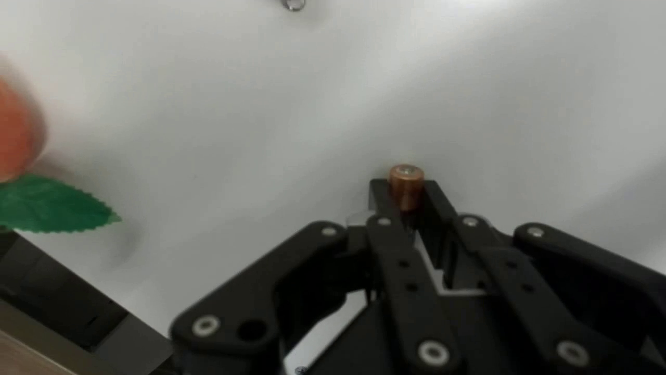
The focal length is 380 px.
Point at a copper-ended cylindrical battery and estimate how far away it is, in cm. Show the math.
Pixel: (406, 188)
Edge pixels: (403, 211), (407, 164)
Size in the image = √((407 - 403)² + (211 - 164)²) = 47 px
Physical size ≈ 1.9 cm
Distance = focal length · physical size / size in the image = 380 · 1.9 / 47 = 15.4 cm
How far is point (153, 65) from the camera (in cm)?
14.3
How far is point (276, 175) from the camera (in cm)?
16.3
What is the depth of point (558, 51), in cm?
14.3
